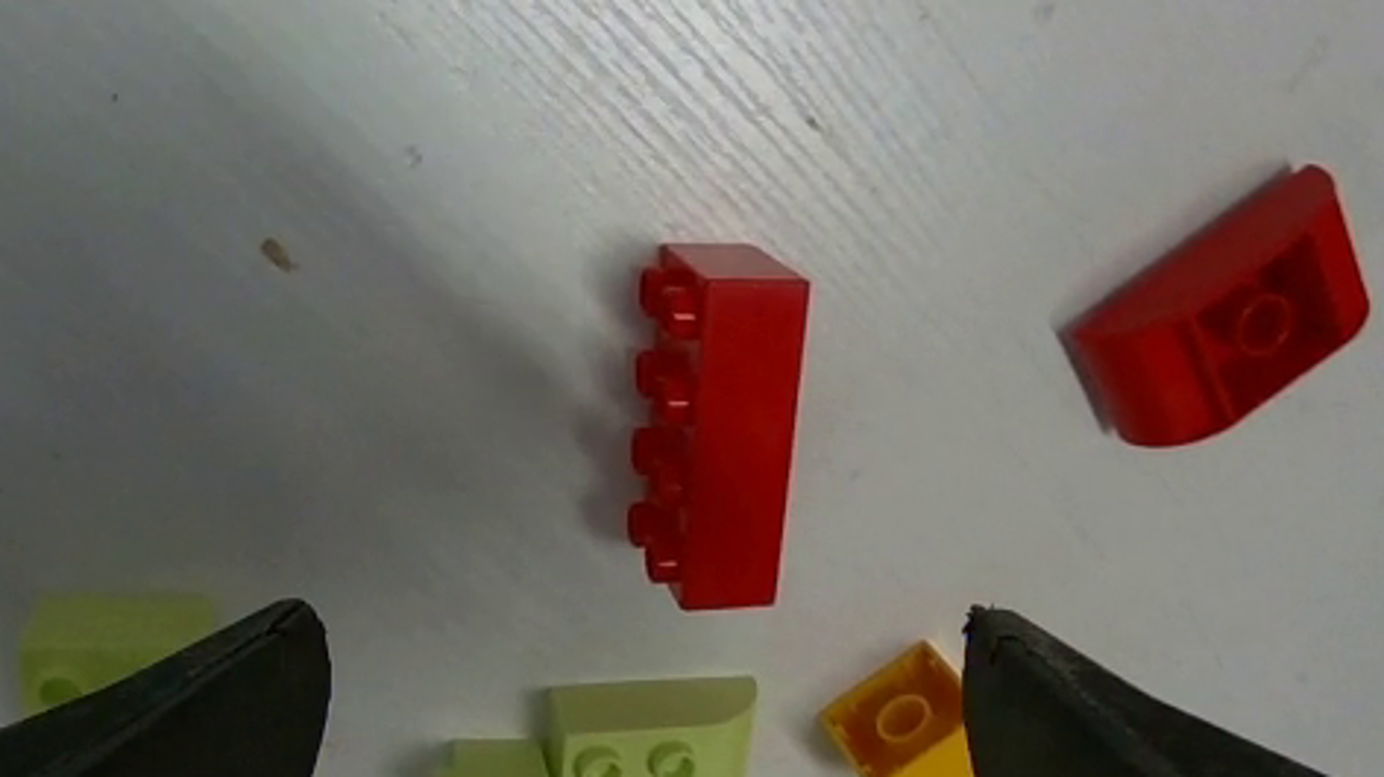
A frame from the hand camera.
If the arm swaps the places of the long red brick at pixel [728, 420] and the rounded red brick at pixel [1224, 318], which way does the long red brick at pixel [728, 420] travel in the image, left or right?
right
A robot computes the horizontal offset from the long red brick at pixel [728, 420] to the rounded red brick at pixel [1224, 318] in image pixels, with x increasing rightward. Is that offset positive or negative?
positive
